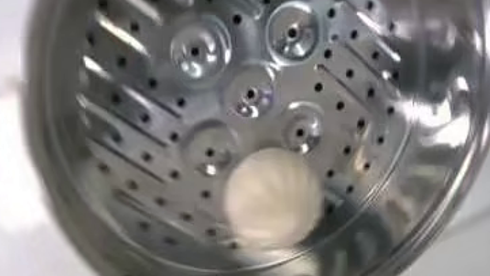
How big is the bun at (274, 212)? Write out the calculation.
Actual size ≈ 7.5 cm
Opposite edges: (274, 147), (274, 248)
Size in the image = 248 - 147 = 101 px
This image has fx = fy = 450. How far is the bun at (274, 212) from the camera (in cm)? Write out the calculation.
Depth = focal length × actual size / size in the image = 450 × 7.5 / 101 = 33.4 cm
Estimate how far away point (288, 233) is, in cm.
32.8
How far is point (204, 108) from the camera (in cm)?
32.4
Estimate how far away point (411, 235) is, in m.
0.317
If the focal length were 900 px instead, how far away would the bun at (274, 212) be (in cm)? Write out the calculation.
Depth = focal length × actual size / size in the image = 900 × 7.5 / 101 = 66.8 cm
